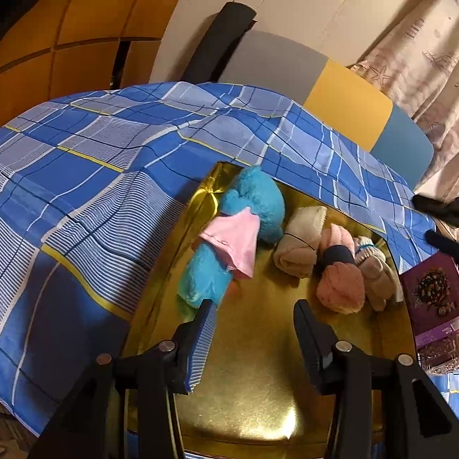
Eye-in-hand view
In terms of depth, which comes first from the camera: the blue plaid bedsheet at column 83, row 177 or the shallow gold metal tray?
shallow gold metal tray
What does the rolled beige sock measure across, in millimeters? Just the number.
44
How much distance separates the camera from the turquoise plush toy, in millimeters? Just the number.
206
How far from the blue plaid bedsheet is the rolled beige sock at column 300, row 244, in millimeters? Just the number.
294
